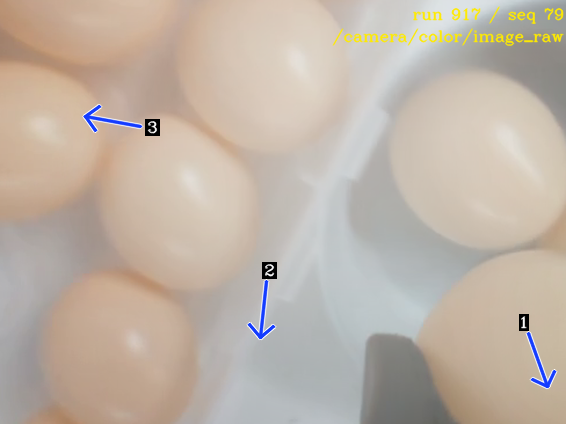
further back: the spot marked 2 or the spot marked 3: the spot marked 2
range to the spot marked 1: 10.3 cm
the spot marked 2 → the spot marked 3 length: 10.0 cm
